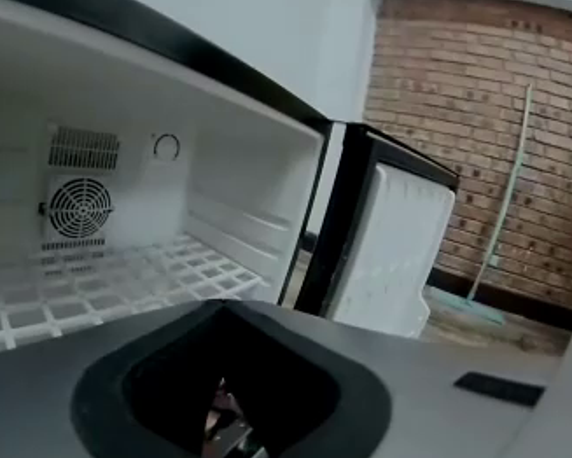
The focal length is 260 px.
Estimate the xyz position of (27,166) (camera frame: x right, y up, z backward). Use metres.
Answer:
(-0.268, 0.054, -0.188)

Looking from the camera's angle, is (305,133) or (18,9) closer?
(18,9)

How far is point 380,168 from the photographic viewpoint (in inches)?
12.55

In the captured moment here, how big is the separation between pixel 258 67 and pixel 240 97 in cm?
65.0

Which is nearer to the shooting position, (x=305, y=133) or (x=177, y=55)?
(x=177, y=55)

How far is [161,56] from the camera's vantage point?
0.103m

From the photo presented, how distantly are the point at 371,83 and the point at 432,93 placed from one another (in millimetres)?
306

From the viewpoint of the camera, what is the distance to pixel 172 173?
0.365 m

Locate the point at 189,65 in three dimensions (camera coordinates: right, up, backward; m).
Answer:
(-0.050, 0.089, -0.119)

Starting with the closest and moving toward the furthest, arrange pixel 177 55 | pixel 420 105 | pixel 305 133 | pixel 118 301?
pixel 177 55 < pixel 118 301 < pixel 305 133 < pixel 420 105

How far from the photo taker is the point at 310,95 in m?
1.049

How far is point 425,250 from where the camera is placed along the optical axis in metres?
0.536

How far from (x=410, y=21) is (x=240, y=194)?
56.28 inches

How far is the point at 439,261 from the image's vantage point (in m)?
1.253

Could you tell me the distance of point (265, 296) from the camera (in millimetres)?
360

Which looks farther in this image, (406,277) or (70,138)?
(406,277)

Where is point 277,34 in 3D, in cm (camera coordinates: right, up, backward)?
(0.1, 62.1, -71.3)

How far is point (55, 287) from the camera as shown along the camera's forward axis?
0.191 meters

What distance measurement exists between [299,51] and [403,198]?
2.571 feet

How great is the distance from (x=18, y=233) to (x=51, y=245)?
4.4cm

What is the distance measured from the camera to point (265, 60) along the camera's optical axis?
701 mm

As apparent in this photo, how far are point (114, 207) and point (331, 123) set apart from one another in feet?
0.985

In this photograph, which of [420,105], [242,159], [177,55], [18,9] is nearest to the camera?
[18,9]
